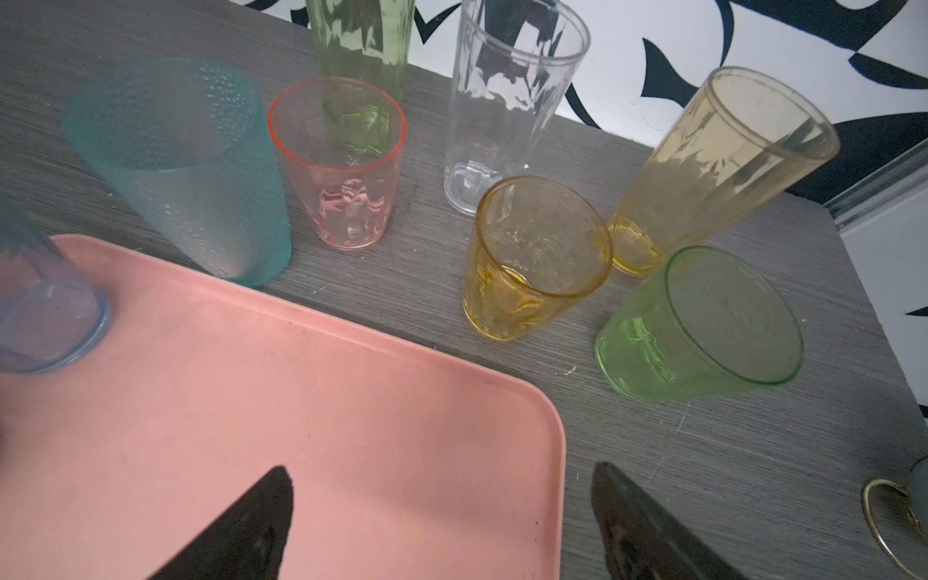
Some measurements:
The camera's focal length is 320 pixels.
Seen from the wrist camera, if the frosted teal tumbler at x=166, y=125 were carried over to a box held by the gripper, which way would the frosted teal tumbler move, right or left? right
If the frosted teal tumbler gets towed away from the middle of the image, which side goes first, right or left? left
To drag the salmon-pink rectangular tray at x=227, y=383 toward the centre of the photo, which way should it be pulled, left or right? right
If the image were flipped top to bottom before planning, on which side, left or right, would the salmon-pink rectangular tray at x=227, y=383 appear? left
